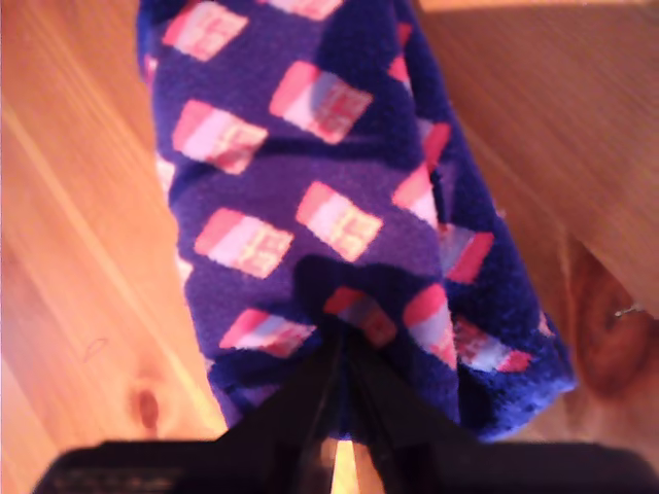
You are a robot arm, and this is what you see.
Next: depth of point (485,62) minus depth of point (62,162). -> approximately -74 mm
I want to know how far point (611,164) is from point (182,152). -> approximately 113 mm
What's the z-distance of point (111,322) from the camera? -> approximately 204 mm
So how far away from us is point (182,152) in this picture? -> approximately 124 mm
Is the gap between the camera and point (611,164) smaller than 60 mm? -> no
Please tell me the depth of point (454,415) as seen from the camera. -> approximately 110 mm
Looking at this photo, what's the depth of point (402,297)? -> approximately 109 mm
